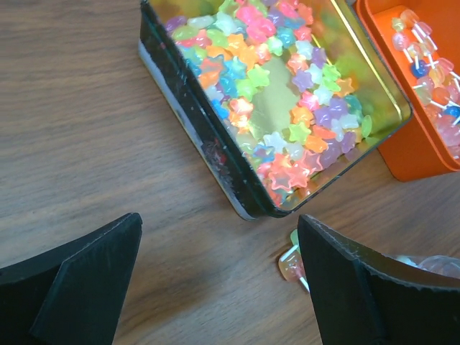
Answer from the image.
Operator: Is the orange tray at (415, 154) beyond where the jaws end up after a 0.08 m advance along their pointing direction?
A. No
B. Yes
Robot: B
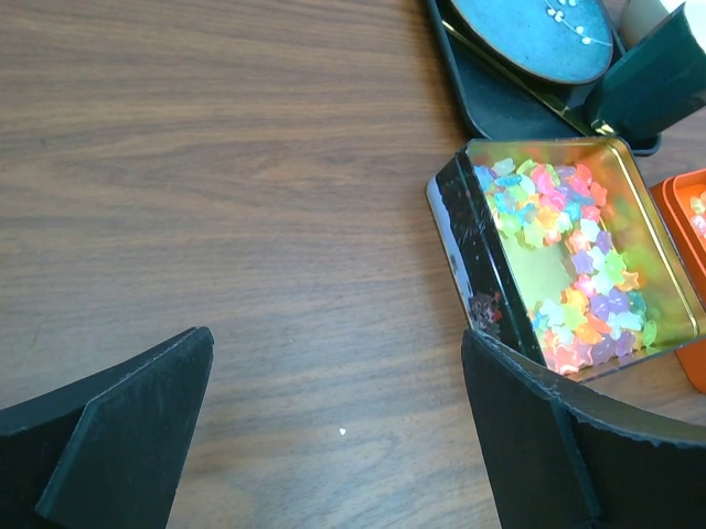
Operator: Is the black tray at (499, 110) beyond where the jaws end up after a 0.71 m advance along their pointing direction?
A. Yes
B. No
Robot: B
